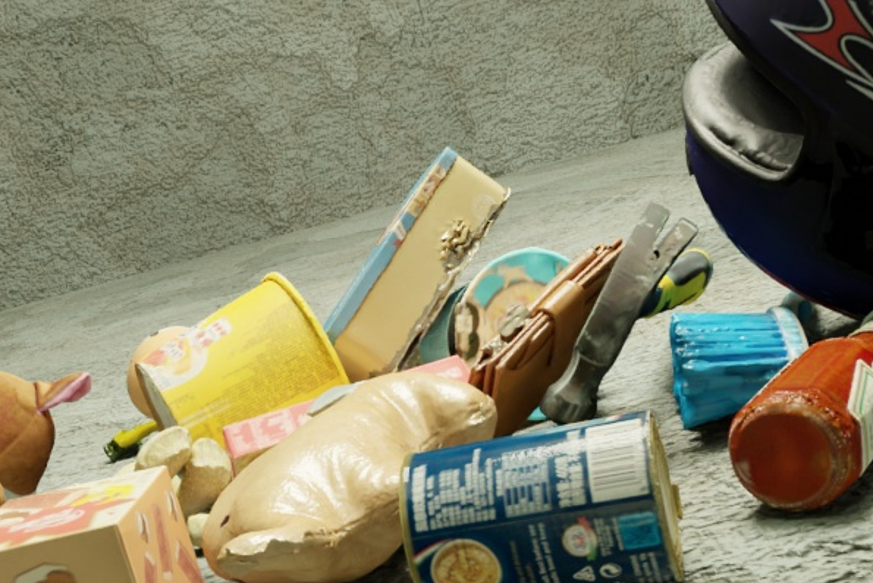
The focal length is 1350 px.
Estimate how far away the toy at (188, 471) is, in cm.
77.9
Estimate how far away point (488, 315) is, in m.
0.872
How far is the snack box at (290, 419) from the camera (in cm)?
82.4
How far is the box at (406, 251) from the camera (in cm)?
92.8
